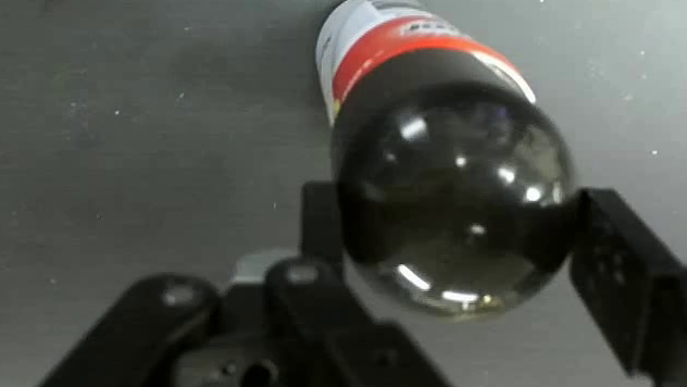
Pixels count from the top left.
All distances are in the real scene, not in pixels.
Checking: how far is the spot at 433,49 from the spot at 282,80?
About 15.2 cm.
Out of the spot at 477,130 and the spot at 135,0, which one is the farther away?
The spot at 135,0 is deeper.
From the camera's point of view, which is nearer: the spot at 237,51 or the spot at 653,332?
The spot at 653,332 sits closer.
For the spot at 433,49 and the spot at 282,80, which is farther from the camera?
The spot at 282,80 is farther.
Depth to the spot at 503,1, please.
The spot at 503,1 sits about 33.4 cm away.
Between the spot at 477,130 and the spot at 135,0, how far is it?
Estimated: 21.7 cm.
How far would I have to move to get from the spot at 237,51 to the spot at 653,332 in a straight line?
It's about 23.9 cm.
